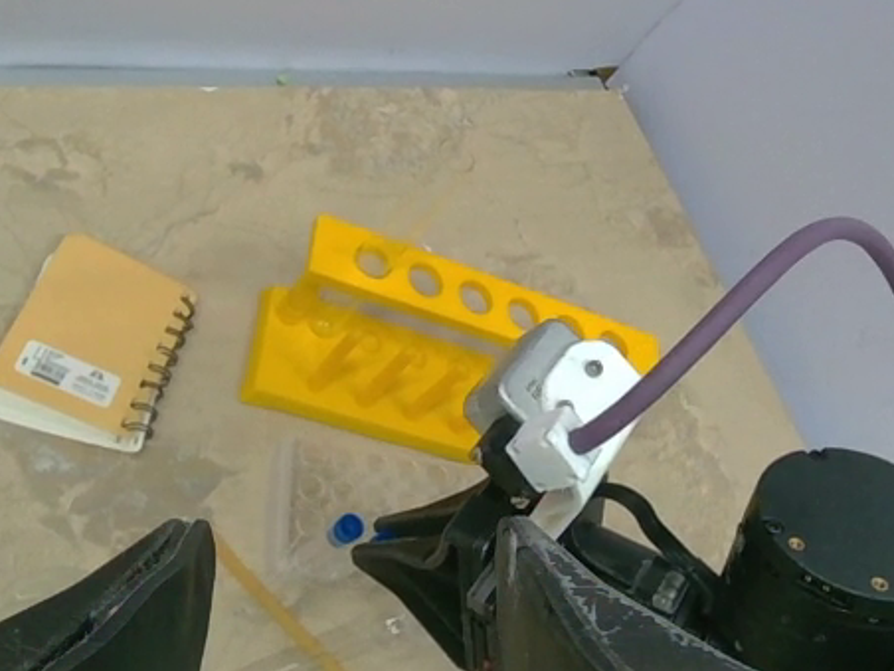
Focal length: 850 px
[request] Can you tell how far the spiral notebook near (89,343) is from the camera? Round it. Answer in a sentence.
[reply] The spiral notebook near (89,343) sits 45 centimeters from the camera.
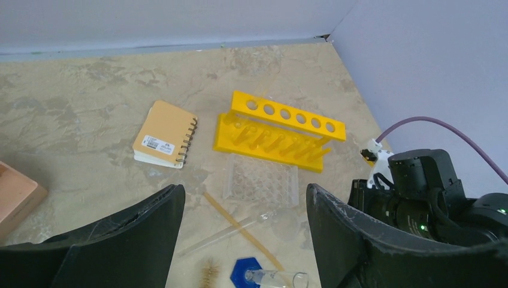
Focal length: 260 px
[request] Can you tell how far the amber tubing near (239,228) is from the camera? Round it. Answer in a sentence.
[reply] The amber tubing near (239,228) sits 44 centimeters from the camera.
